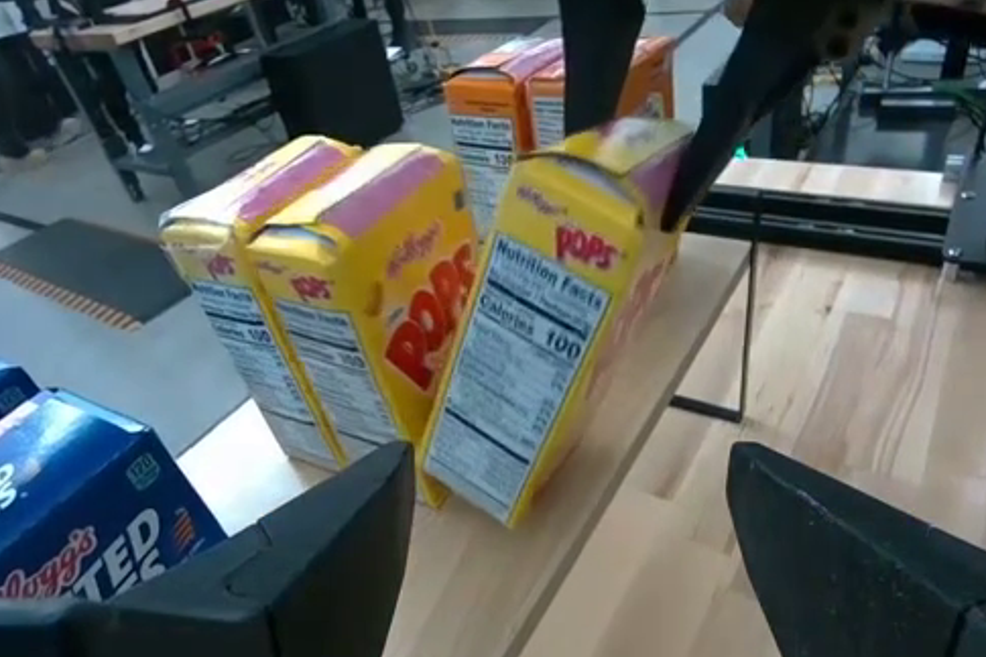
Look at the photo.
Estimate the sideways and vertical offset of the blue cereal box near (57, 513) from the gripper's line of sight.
To point right at the blue cereal box near (57, 513), I need to shift 0.104 meters left and 0.019 meters down.
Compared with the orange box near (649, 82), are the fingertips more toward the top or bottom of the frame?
The fingertips are closer to the bottom edge than the orange box near (649, 82).
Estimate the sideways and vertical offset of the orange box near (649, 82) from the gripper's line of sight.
To point right at the orange box near (649, 82), I need to shift 0.049 meters right and 0.072 meters up.
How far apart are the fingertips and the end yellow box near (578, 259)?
Right now, the end yellow box near (578, 259) is 0.077 meters from the gripper tips.
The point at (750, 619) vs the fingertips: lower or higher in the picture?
In the picture, the point at (750, 619) appears lower than the fingertips.
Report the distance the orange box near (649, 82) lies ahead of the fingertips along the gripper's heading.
The approach-axis offset between the TCP and the orange box near (649, 82) is 0.234 meters.
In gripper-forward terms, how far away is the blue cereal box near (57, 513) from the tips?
Only counting the approach direction, the blue cereal box near (57, 513) is forward of the fingertip plane by 0.017 meters.
